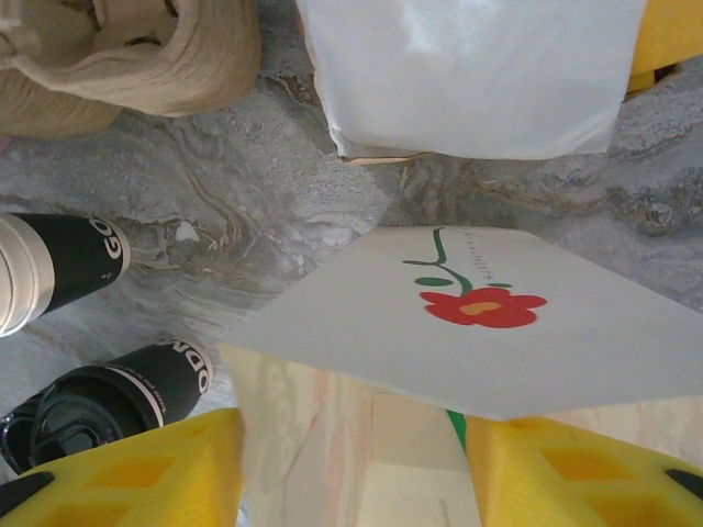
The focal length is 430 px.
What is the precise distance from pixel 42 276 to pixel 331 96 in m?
0.22

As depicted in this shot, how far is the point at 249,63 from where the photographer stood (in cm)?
27.9

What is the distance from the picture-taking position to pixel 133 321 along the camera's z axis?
39.7 cm

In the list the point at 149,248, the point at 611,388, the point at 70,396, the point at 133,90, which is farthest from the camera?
the point at 149,248

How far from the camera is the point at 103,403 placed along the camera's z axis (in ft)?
0.89

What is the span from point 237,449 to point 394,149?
223mm

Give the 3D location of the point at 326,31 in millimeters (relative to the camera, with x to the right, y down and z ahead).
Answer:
(-17, -149, 272)

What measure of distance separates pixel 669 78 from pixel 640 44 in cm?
2.6

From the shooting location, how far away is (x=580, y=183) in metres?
0.31

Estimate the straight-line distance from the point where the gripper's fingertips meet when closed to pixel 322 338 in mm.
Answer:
20

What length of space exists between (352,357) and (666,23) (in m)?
0.27

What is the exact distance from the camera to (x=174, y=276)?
1.249 ft

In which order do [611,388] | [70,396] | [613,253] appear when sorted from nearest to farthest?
[611,388], [70,396], [613,253]

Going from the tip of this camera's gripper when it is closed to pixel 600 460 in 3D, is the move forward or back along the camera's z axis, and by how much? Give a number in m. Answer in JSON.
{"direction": "back", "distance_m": 0.024}

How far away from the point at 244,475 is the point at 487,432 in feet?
0.17

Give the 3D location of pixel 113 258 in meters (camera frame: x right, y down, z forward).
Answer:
(-0.201, -0.005, 0.359)

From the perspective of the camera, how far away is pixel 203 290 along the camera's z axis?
37.8 cm

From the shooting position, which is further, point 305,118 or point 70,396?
point 305,118

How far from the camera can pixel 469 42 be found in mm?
268

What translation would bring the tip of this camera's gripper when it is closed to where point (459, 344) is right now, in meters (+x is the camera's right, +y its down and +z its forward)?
(0.023, -0.018, 0.002)

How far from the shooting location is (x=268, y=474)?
0.09 m

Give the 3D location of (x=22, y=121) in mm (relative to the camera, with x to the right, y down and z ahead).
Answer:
(-210, -91, 269)

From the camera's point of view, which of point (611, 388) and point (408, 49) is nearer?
point (611, 388)

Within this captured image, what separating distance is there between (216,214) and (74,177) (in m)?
0.14

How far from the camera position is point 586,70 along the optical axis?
9.67 inches

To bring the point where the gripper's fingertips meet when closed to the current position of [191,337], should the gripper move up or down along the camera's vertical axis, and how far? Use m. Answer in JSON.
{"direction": "down", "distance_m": 0.032}
